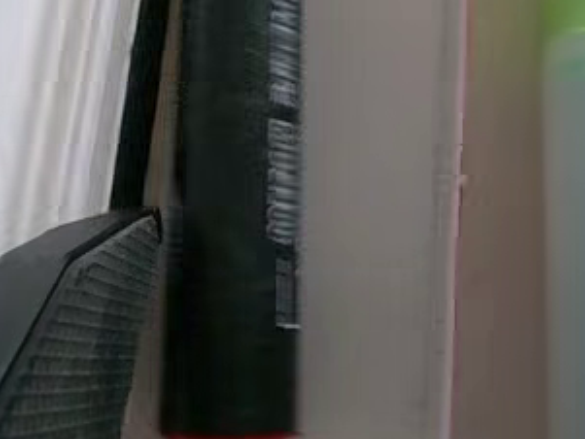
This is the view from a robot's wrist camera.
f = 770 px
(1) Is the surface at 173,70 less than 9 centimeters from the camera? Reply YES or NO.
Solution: NO
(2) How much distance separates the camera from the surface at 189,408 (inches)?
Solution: ~3.9 inches
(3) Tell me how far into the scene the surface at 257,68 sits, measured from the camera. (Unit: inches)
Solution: ~4.1 inches
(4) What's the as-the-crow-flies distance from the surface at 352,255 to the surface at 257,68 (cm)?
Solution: ~2.8 centimeters
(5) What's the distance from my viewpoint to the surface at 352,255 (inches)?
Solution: ~4.1 inches
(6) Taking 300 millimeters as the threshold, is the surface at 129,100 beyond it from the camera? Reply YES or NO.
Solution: NO
